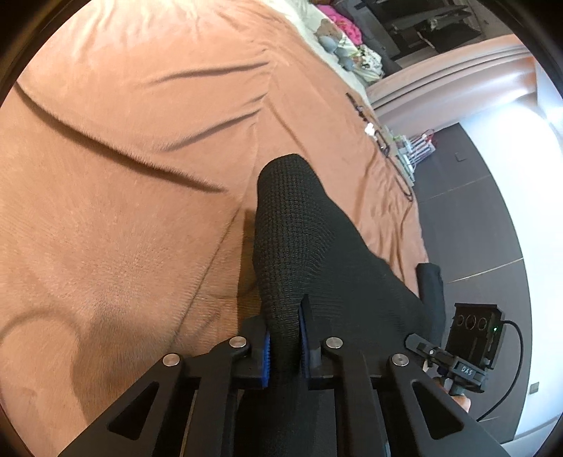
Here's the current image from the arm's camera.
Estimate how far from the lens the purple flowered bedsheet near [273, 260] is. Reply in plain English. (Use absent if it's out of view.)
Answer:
absent
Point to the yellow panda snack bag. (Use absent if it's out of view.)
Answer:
absent
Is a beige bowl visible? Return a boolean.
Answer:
False
what is distance of the point at [424, 150] to the camera
Reply in plain English.
Answer:
Approximately 136.9 cm.
Check whether the camera can see a bed. Return a boolean.
Answer:
True
